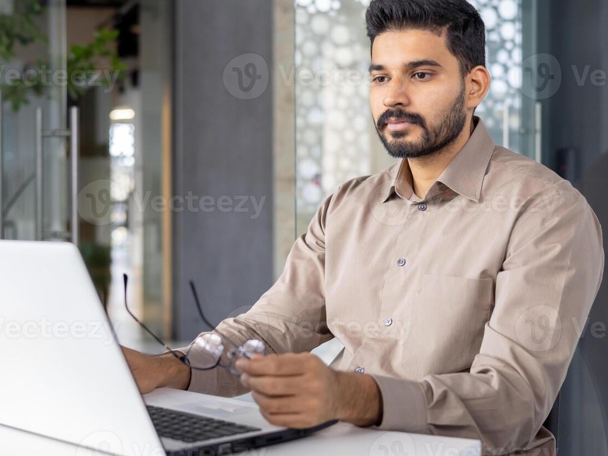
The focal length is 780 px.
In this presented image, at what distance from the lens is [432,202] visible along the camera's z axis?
1.49 meters

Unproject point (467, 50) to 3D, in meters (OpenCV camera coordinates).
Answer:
(0.33, -0.36, 1.57)

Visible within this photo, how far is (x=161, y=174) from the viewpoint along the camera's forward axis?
6.22m

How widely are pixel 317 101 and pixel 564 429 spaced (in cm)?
135

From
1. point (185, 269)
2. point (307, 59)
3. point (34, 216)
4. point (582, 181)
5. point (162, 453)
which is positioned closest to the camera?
point (162, 453)

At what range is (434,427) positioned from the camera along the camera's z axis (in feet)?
3.57

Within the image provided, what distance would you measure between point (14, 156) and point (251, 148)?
279cm

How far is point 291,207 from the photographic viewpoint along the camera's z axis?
5877mm

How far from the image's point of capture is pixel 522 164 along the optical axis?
144 centimetres

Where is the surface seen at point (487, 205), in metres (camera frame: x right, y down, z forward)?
(0.33, -0.04, 1.40)

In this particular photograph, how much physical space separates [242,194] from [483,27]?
14.1 feet

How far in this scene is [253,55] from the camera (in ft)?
19.2

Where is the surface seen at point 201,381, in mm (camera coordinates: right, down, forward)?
(-171, 257, 1297)

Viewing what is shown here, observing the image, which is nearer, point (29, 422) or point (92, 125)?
point (29, 422)

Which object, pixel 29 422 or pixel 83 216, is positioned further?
pixel 83 216

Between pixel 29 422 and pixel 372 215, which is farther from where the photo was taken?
pixel 372 215

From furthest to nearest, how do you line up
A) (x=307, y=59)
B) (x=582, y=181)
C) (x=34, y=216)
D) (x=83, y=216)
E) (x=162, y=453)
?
1. (x=83, y=216)
2. (x=34, y=216)
3. (x=307, y=59)
4. (x=582, y=181)
5. (x=162, y=453)

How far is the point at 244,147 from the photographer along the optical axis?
5.78 meters

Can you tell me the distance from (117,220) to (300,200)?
4.42m

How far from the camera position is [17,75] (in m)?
3.24

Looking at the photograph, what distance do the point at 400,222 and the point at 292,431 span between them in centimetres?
65

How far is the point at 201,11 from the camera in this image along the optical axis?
5.68 metres

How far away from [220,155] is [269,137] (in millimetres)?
406
